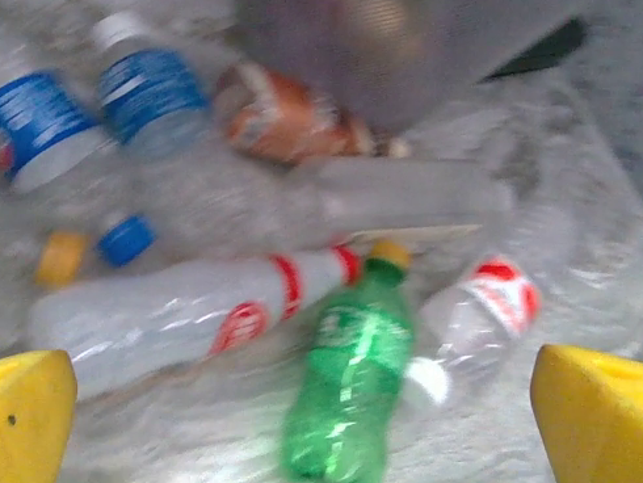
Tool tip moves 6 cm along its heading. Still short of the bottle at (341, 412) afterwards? yes
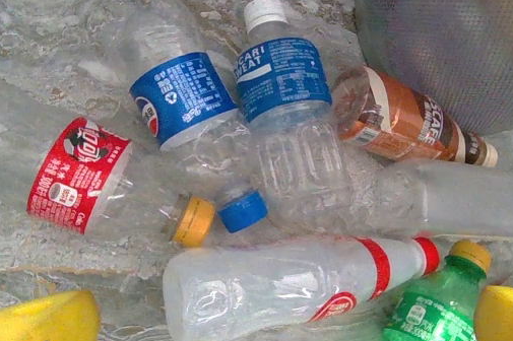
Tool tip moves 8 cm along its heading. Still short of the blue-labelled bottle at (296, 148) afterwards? yes
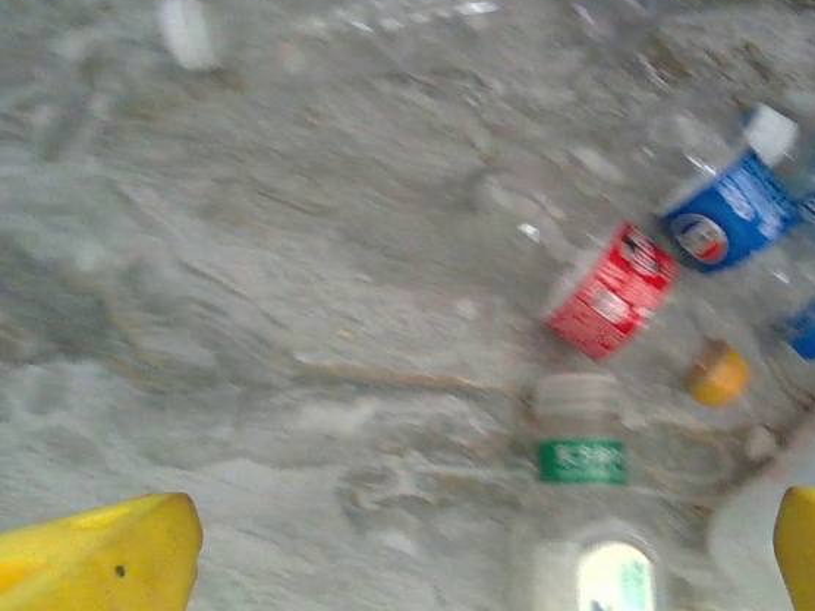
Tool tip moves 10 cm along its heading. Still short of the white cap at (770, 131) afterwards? yes
